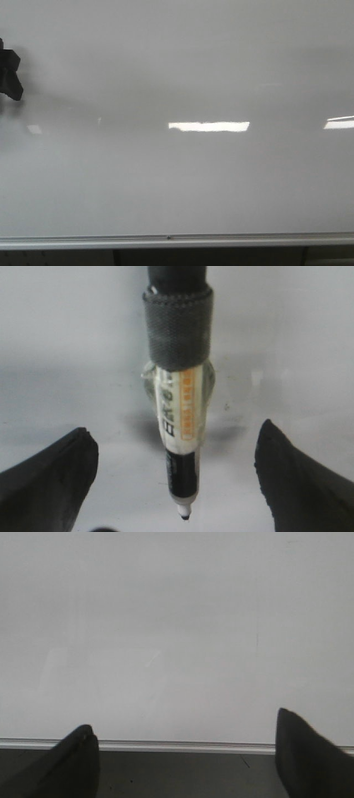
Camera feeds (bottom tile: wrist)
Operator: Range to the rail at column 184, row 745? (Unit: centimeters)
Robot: ~40.3 centimeters
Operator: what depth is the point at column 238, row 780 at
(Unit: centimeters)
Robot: ~103.1 centimeters
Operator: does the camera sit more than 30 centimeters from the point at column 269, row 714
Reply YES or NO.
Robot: YES
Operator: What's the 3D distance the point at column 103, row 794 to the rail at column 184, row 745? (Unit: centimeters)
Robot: ~73.7 centimeters
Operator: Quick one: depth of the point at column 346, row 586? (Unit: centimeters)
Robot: ~28.9 centimeters
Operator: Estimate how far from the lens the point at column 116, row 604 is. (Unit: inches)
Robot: ~12.2 inches
